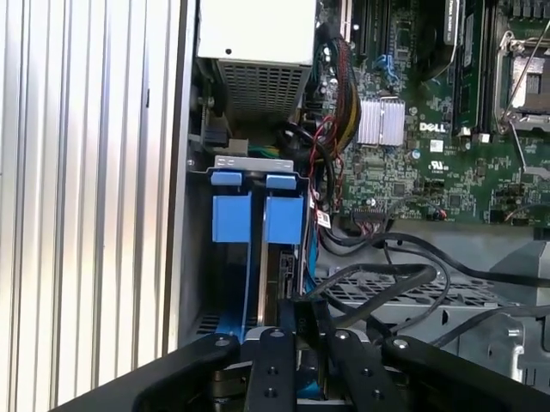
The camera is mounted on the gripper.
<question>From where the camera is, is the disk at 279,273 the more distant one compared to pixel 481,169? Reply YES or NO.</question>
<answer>NO</answer>
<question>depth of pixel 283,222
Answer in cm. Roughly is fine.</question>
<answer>about 19 cm</answer>
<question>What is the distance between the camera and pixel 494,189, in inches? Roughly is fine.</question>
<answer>about 13 in</answer>
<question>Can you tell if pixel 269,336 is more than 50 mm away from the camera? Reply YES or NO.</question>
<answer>YES</answer>
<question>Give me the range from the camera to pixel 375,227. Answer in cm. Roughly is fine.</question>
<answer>about 33 cm</answer>
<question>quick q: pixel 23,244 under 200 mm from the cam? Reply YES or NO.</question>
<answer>NO</answer>
